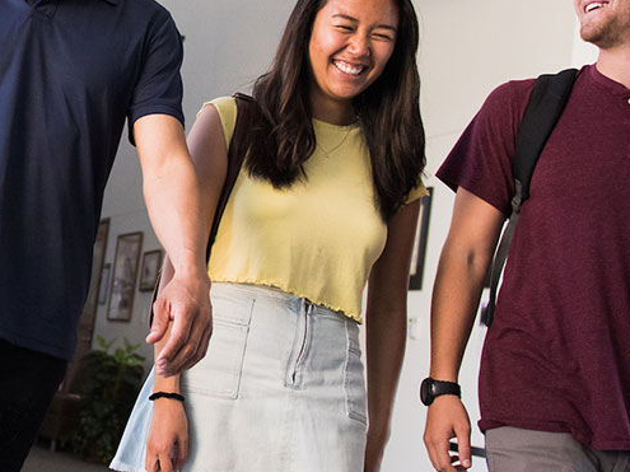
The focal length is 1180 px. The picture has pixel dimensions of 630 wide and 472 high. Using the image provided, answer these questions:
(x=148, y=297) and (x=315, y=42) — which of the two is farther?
(x=148, y=297)

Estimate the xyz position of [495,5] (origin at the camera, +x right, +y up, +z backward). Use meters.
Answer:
(0.86, 1.11, -5.84)

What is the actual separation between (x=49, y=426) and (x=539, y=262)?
8.35m

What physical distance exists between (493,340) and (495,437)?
0.50 feet

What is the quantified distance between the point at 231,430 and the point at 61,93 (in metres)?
0.58

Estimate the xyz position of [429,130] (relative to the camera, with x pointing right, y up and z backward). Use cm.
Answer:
(59, 55, -626)

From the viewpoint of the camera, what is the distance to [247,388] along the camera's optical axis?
1.83 meters

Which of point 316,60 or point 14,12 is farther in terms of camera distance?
point 316,60

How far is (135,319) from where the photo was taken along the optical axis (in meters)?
10.6

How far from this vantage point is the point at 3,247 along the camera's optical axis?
160 cm

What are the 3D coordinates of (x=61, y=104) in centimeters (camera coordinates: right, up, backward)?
(-37, 19, -168)

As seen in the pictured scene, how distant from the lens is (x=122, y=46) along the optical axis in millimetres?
1751

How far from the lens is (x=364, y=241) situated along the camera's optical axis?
1940 mm

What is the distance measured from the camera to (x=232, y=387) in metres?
1.84

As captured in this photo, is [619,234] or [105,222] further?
[105,222]

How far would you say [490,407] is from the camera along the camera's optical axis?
6.16ft

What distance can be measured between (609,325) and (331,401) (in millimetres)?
426

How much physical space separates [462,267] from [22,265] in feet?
2.46

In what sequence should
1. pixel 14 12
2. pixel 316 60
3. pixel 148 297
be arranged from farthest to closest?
pixel 148 297 > pixel 316 60 > pixel 14 12

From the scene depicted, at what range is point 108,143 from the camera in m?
1.76

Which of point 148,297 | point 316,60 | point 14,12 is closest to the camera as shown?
point 14,12

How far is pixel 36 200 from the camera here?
1.66 metres

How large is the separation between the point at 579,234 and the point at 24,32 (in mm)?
896
